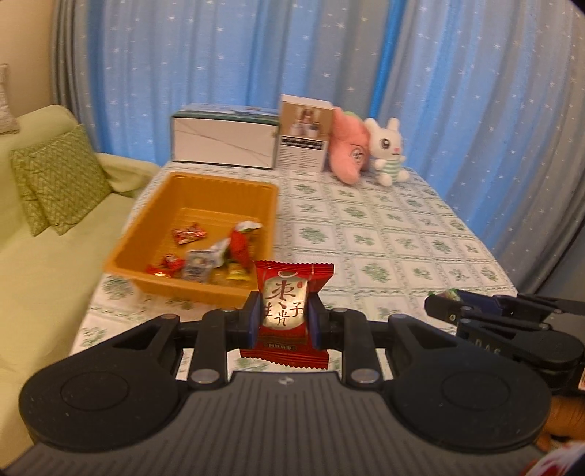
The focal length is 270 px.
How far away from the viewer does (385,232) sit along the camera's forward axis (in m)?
0.55

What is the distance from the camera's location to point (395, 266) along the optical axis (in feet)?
1.54

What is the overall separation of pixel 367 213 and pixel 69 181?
43.84 inches

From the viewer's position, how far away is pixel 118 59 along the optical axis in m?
0.87

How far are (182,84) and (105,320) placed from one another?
3.147ft

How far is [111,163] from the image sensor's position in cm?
103.3

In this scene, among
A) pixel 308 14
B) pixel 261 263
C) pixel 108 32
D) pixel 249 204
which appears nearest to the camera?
pixel 261 263

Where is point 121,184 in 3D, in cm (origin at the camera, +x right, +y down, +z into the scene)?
(-74.8, -21.4, 107.4)

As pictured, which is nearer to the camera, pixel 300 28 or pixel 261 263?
pixel 261 263

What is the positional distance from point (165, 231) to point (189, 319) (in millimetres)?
184

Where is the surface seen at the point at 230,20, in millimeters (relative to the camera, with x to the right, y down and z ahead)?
(-193, -742, 736)

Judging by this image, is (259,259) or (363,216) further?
(363,216)

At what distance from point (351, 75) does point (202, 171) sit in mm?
552

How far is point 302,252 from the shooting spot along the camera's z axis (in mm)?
464

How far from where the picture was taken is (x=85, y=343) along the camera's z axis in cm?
25.4

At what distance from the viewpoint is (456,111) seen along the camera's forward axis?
79.3 centimetres

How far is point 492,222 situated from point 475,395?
4.444ft

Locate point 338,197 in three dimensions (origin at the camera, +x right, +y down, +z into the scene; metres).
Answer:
(0.123, -0.080, 0.630)

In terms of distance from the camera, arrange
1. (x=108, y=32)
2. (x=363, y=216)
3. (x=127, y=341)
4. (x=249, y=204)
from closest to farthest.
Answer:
(x=127, y=341) → (x=249, y=204) → (x=363, y=216) → (x=108, y=32)

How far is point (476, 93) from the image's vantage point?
72.8 centimetres

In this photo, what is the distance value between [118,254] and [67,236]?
2.671ft

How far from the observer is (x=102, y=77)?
0.92 m

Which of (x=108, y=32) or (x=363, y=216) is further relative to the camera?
(x=108, y=32)
